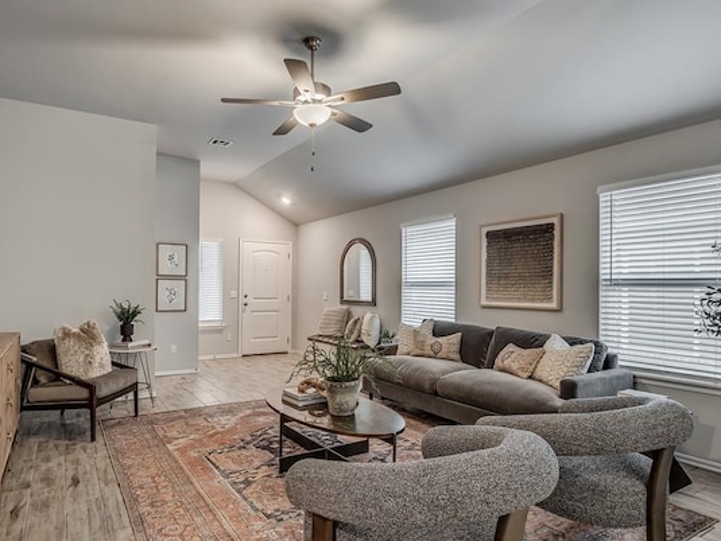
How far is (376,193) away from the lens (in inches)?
263

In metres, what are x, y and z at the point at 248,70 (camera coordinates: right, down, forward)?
(-0.92, -1.64, 3.83)

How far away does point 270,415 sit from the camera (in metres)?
4.55

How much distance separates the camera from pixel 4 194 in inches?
171

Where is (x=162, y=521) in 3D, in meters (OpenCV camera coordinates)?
(-1.09, 1.38, 2.52)

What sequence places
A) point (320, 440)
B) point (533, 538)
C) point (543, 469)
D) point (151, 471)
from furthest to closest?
point (320, 440) > point (151, 471) > point (533, 538) > point (543, 469)

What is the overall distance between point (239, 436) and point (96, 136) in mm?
3440

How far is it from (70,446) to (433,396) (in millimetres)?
3060

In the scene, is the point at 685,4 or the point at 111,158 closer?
the point at 685,4

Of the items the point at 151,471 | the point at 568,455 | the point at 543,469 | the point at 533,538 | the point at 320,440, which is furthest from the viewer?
the point at 320,440

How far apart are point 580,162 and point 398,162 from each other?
1.98 m

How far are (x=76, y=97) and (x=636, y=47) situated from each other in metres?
4.64

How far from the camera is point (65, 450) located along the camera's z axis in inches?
137

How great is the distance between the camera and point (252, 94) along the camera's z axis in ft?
14.3

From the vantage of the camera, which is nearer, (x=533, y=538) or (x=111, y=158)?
(x=533, y=538)

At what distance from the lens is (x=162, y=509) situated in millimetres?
2645

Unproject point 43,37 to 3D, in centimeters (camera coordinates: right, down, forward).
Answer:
(-226, -167, 325)

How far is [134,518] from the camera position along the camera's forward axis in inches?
99.9

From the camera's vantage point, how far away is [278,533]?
7.98 ft

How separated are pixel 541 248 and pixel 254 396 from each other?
11.4 feet

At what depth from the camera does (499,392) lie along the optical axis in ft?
12.4

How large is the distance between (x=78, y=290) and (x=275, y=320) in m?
4.18

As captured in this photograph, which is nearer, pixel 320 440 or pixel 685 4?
pixel 685 4
